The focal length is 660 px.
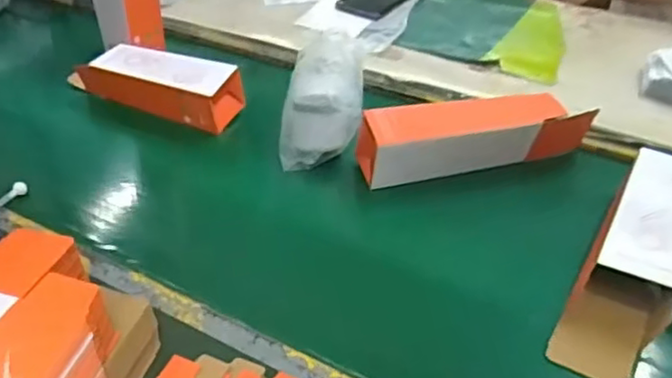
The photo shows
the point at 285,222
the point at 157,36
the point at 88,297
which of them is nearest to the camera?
the point at 88,297

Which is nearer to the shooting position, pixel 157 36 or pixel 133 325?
pixel 133 325

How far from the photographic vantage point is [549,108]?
27.87 inches

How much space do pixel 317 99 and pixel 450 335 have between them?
0.899 feet

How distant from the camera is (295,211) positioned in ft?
2.346

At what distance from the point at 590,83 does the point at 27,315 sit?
0.742 m

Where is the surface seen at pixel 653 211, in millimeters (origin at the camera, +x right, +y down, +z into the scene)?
(272, 21, 597)

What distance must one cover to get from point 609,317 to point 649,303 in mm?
33

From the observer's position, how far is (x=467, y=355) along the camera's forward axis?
56.8cm

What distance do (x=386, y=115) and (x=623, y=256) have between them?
0.848ft

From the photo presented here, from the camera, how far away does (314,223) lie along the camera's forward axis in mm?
707

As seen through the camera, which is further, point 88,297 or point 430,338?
point 430,338

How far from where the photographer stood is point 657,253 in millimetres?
559

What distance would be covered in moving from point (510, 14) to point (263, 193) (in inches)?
19.59

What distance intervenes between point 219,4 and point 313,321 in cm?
61.1

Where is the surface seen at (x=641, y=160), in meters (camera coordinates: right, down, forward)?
(0.282, -0.024, 0.648)

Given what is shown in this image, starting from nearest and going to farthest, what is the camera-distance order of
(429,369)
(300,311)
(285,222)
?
(429,369)
(300,311)
(285,222)

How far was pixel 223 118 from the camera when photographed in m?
0.779

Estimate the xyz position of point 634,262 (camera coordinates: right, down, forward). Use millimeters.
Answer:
(236, 60, 545)

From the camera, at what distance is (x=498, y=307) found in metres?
0.586

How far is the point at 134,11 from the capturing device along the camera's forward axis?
84.1 cm

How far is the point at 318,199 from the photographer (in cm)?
73.2

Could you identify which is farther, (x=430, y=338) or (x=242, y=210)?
(x=242, y=210)
